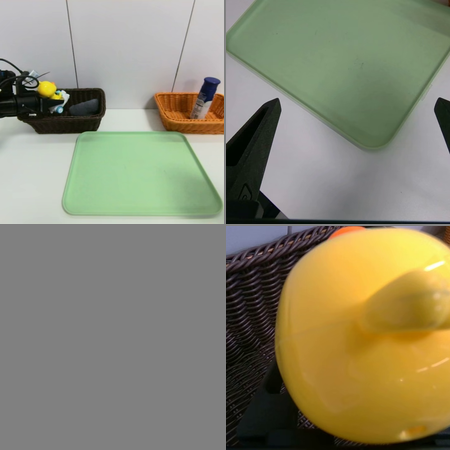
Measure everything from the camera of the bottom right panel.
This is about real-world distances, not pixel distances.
Straight-line distance, the point at column 268, row 269 to the point at column 260, row 349: 90 millimetres.
Of the point at column 295, row 250 and the point at column 229, row 249, the camera is farther from the point at column 295, row 250.
Of the point at column 252, row 248 and the point at column 260, row 349, the lower depth value goes to the point at column 252, row 248.
The point at column 268, row 269 is at a depth of 167 millimetres.
